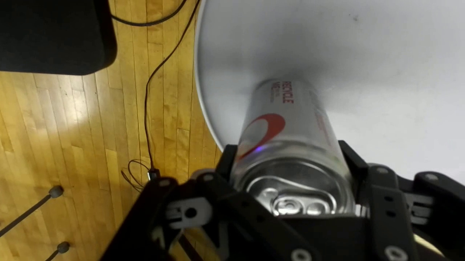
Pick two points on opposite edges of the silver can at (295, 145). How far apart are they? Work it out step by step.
Actual size ≈ 5.3 cm
Edges: (237, 147), (338, 144)
Size in the image = √((338 − 237)² + (147 − 144)²) = 101 px
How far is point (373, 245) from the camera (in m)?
0.074
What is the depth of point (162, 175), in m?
1.363
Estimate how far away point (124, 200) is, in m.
1.533
